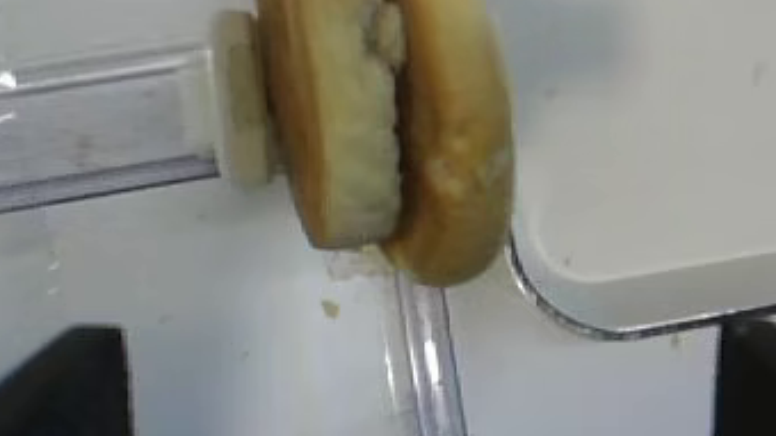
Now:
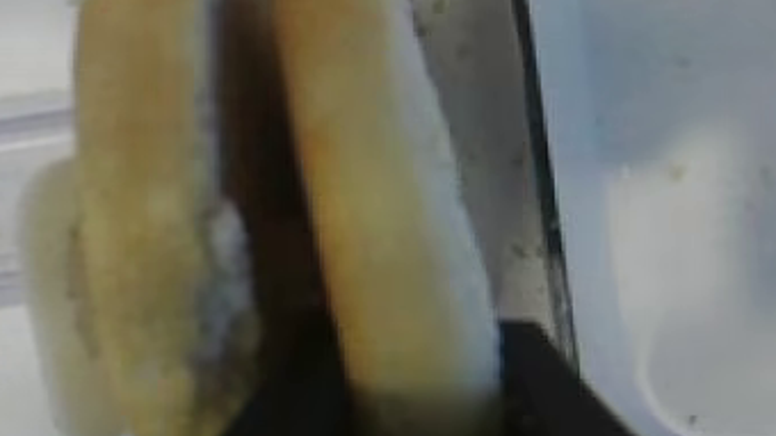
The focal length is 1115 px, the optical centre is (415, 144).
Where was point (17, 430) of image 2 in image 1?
[92, 297]
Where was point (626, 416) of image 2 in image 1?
[527, 261]
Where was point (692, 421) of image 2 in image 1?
[567, 262]
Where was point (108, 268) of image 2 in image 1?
[306, 10]
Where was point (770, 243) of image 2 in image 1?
[610, 137]
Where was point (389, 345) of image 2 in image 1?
[463, 28]
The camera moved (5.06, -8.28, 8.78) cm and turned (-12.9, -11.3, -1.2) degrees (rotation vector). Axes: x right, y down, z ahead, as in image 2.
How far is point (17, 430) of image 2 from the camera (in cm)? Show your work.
In image 1: (92, 297)
Lens distortion: small
With the camera's turn undone = (92, 297) rotated by (12.9, 11.3, 1.2) degrees = (322, 39)
Parallax in y = 39 − 430 = -391 px
Pixels from centre = 39 − 144 = -105 px
Depth = (focal length × move down − pixels from centre × move ahead) / parallax = (1115 × (-8.28) − (-105) × 8.78) / (-391) = (-9232.2 − (-921.9)) / (-391) = -8310.3 / (-391) = 21.3 cm
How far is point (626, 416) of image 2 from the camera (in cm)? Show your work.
In image 1: (527, 261)
Lens distortion: small
With the camera's turn undone = (527, 261) rotated by (12.9, 11.3, 1.2) degrees = (758, 13)
Parallax in y = 13 − 416 = -403 px
Pixels from centre = 13 − 144 = -131 px
Depth = (focal length × move down − pixels from centre × move ahead) / parallax = (1115 × (-8.28) − (-131) × 8.78) / (-403) = (-9232.2 − (-1150.18)) / (-403) = -8082.02 / (-403) = 20.1 cm
